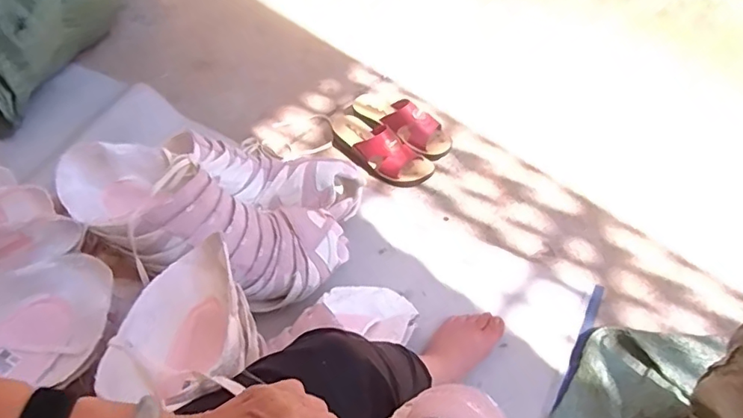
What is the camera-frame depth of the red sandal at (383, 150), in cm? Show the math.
Opposite edges: (333, 115), (422, 183)
True span parallel to the image plane ≈ 21.9 cm
Span in pixels = √((422 − 333)² + (183 − 115)²) = 112 px
Focal length ≈ 530 px
Depth = focal length × true span ÷ span in pixels = 530 × 21.9 ÷ 112 = 103.6 cm
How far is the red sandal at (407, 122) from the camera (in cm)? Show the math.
Opposite edges: (360, 95), (451, 148)
True span parallel to the image plane ≈ 21.8 cm
Span in pixels = √((451 − 360)² + (148 − 95)²) = 105 px
Depth = focal length × true span ÷ span in pixels = 530 × 21.8 ÷ 105 = 110.0 cm
